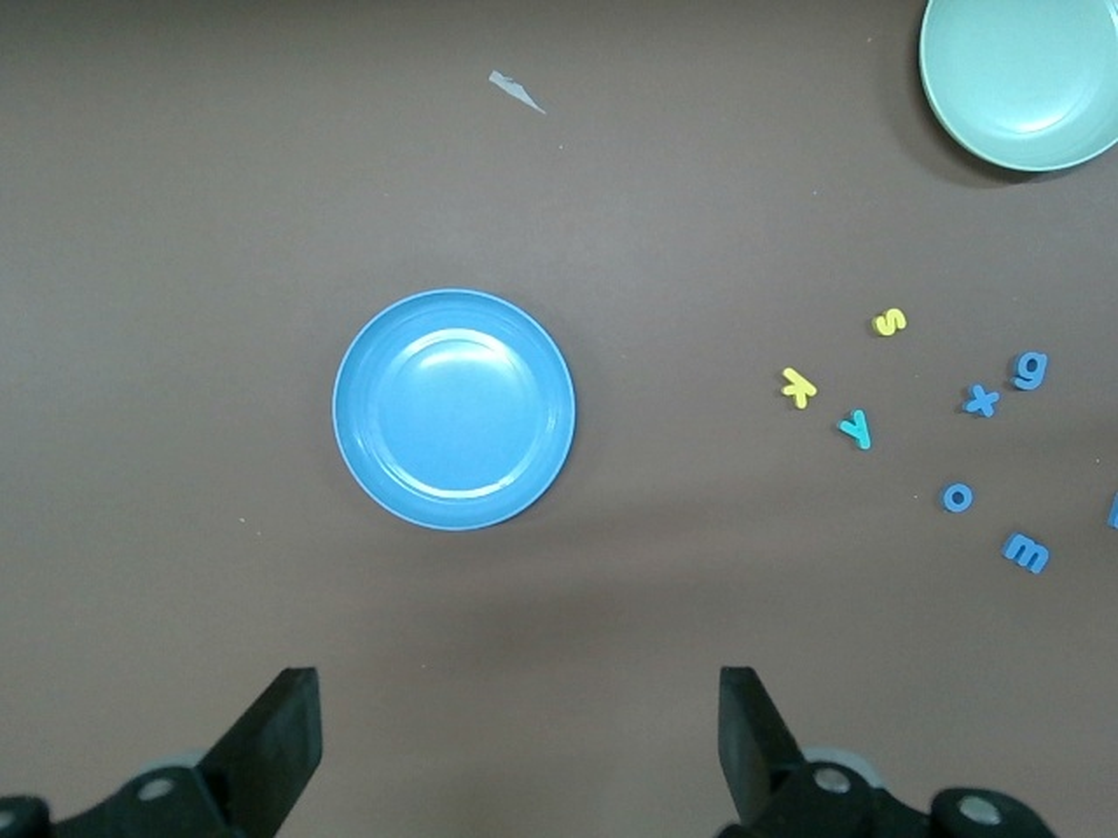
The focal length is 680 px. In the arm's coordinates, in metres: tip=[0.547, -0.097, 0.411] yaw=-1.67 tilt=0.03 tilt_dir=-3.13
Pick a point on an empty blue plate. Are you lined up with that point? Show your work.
Empty blue plate: pixel (456, 411)
Where the gripper would land: (551, 445)
Error right in the picture: about -0.078 m
Error up in the picture: about 0.029 m
Picture right, in the arm's axes = (cos(yaw), sin(yaw)) = (cos(-1.67), sin(-1.67)) = (-0.099, -0.995)
Picture up, in the arm's axes = (-sin(yaw), cos(yaw)) = (0.995, -0.099)
Move = error right * picture right + error up * picture up = -0.078 * (-0.099, -0.995) + 0.029 * (0.995, -0.099) = (0.037, 0.075) m
Target = tip + move = (0.547, -0.097) + (0.037, 0.075) = (0.584, -0.022) m
Distance to move = sqrt(0.037^2 + 0.075^2) = 0.084 m
Lined up (within 0.02 m)? 0.084 >= 0.02, so no
